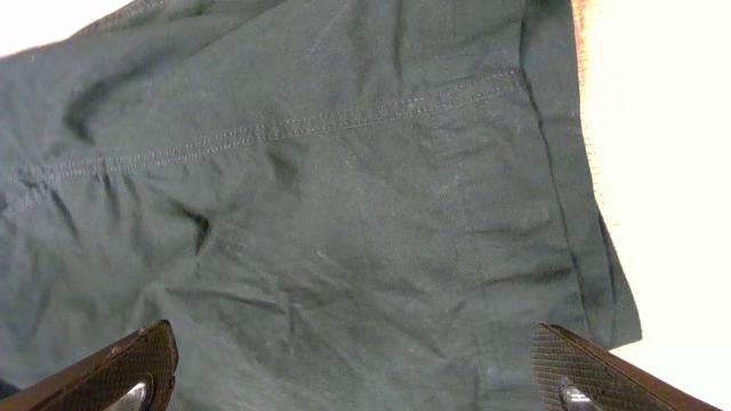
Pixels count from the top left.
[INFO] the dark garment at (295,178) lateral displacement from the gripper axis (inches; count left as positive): 1.7
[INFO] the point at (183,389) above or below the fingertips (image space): below
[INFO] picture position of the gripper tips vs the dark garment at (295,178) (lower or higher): lower
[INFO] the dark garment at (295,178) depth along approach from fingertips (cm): 14.3
